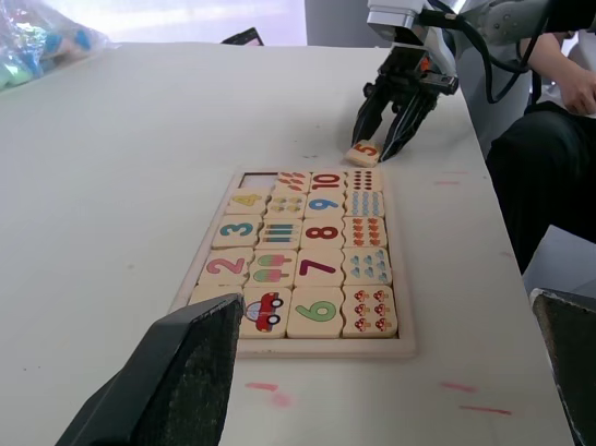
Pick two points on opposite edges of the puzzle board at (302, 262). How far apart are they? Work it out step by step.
Actual size ≈ 13.0 cm
Edge pixels: (193, 262), (404, 262)
Size in the image = 404 − 193 = 211 px
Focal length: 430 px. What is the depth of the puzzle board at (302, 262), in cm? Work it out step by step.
Distance from the camera = focal length × actual size / size in the image = 430 × 13.0 / 211 = 26.5 cm
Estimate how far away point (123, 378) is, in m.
0.06
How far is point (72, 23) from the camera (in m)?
0.66
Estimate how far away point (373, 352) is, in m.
0.21
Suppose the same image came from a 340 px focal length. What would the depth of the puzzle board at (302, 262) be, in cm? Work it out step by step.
Distance from the camera = focal length × actual size / size in the image = 340 × 13.0 / 211 = 20.9 cm
